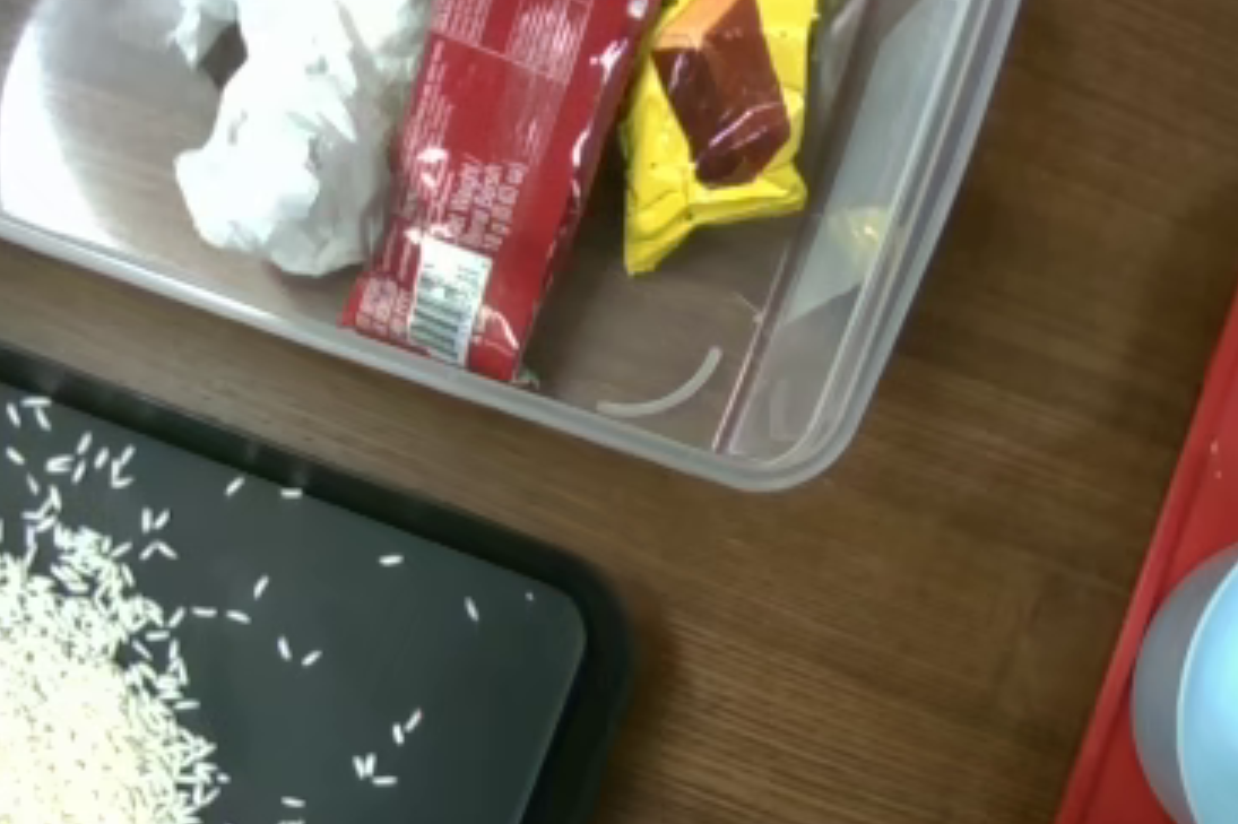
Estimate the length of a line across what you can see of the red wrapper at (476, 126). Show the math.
Actual size ≈ 4.6 cm
Edge pixels: (411, 102), (595, 171)
Size in pixels = √((595 − 411)² + (171 − 102)²) = 197 px
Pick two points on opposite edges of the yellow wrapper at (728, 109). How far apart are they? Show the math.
Actual size ≈ 4.4 cm
Edge pixels: (630, 101), (803, 116)
Size in pixels = √((803 − 630)² + (116 − 101)²) = 174 px
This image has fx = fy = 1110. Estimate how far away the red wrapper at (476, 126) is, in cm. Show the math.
Depth = focal length × actual size / size in pixels = 1110 × 4.6 / 197 = 25.9 cm
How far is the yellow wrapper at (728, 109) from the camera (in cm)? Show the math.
Depth = focal length × actual size / size in pixels = 1110 × 4.4 / 174 = 28.1 cm
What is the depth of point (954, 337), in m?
0.319
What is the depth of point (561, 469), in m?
0.306
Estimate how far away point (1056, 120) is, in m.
0.323
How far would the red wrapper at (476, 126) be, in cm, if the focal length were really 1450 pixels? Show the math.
Depth = focal length × actual size / size in pixels = 1450 × 4.6 / 197 = 33.9 cm
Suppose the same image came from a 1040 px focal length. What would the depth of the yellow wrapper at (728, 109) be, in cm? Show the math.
Depth = focal length × actual size / size in pixels = 1040 × 4.4 / 174 = 26.3 cm
